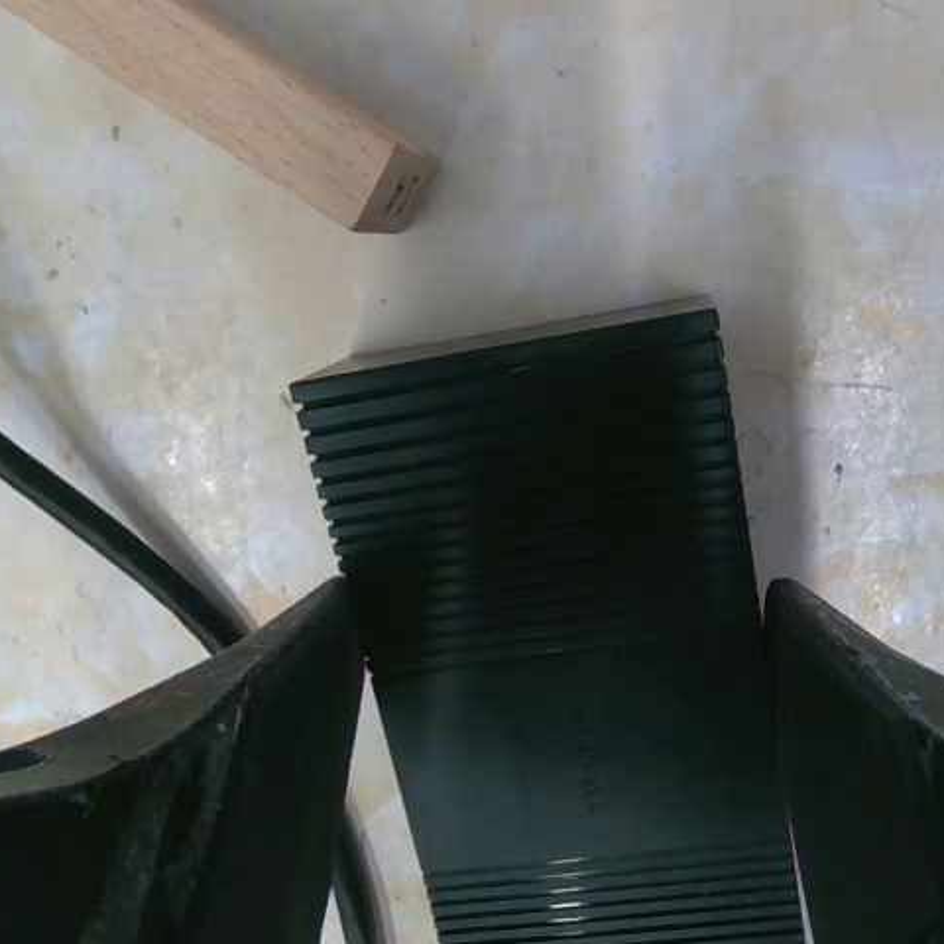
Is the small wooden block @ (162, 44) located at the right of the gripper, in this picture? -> No
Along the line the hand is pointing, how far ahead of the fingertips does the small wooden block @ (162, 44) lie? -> Roughly 4.4 cm ahead of the tips.
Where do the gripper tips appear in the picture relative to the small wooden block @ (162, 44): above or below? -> In the picture, the gripper tips are below the small wooden block @ (162, 44).
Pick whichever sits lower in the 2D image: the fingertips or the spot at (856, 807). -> In the 2D image, the spot at (856, 807) appears lower than the fingertips.
